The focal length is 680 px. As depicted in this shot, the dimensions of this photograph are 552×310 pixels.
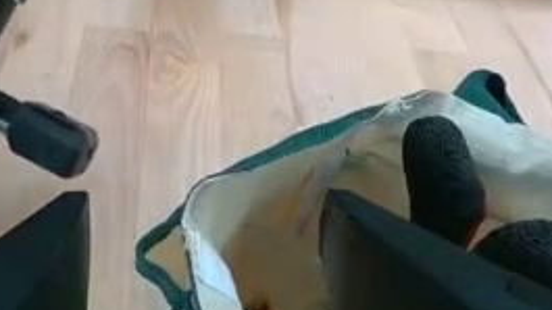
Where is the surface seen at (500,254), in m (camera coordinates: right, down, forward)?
(0.057, 0.026, 0.196)

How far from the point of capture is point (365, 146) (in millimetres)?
224

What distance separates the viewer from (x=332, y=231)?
106mm

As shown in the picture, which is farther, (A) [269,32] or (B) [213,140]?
(A) [269,32]

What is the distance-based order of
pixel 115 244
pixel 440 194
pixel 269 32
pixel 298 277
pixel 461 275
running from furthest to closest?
pixel 269 32 > pixel 115 244 > pixel 298 277 > pixel 440 194 > pixel 461 275

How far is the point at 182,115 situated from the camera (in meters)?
0.406

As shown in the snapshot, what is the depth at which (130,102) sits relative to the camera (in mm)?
403

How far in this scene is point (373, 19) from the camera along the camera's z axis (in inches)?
20.83

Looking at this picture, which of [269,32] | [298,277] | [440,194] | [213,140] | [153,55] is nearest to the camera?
[440,194]

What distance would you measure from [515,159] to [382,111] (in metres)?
0.044

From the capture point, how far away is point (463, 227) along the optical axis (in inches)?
8.60

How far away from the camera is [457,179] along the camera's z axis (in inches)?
8.60

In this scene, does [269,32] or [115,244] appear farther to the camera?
[269,32]

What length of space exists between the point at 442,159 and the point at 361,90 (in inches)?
9.71

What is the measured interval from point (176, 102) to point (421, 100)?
0.699 feet

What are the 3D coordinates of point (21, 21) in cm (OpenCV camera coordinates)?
(-17.2, -9.1, 43.5)

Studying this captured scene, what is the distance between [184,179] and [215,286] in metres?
0.207

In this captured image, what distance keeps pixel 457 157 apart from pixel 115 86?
24.8cm

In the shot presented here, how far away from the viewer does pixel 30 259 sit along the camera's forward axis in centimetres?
7.6

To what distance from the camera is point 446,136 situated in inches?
8.70

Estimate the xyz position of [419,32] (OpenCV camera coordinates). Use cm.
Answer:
(10.4, -9.2, 53.0)

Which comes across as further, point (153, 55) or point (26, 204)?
point (153, 55)

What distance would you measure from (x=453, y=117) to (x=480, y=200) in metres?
0.028
